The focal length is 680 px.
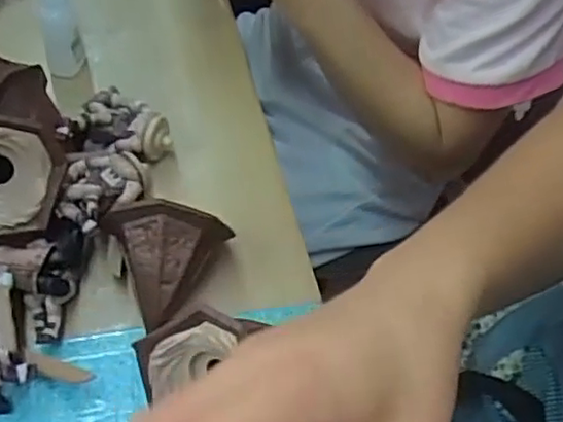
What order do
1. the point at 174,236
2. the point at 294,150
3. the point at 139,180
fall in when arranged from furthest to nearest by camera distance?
the point at 294,150
the point at 139,180
the point at 174,236

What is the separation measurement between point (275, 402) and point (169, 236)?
0.477 ft

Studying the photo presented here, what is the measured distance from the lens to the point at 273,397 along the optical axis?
0.217 metres

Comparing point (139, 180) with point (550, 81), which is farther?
point (550, 81)

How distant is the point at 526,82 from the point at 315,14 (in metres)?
0.157

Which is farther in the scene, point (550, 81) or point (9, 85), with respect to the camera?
point (550, 81)

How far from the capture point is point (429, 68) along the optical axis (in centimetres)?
48.4

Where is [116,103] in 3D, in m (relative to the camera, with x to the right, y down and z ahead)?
(-0.104, -0.068, 0.433)

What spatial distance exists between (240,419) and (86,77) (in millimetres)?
347

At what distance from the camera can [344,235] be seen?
68.6 centimetres

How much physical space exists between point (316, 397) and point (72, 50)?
348 millimetres

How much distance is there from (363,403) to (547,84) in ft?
1.114

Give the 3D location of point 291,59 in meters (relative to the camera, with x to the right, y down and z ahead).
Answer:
(0.011, -0.157, 0.708)

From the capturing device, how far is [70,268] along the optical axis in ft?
1.162

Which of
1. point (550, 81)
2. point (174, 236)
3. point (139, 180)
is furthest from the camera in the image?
point (550, 81)

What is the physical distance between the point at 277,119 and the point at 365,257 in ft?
0.554

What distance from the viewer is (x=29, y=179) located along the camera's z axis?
0.362m

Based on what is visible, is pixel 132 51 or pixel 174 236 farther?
pixel 132 51

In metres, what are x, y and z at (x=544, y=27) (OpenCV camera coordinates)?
(0.171, -0.119, 0.441)

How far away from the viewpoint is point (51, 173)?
0.363 meters

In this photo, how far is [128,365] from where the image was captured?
33.7cm

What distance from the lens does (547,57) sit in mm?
457

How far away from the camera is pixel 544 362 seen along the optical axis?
0.422 m
